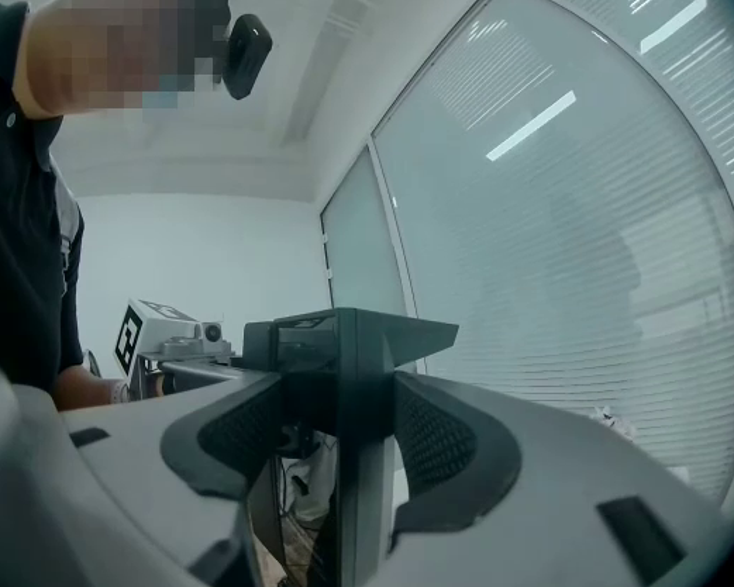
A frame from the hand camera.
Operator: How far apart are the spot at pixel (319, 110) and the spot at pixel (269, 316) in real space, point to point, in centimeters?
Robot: 213.6
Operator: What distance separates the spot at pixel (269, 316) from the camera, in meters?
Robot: 1.572
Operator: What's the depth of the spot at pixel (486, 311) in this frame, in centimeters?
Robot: 70.0
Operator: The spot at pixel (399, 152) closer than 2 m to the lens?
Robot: yes
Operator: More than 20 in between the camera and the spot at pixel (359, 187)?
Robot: yes
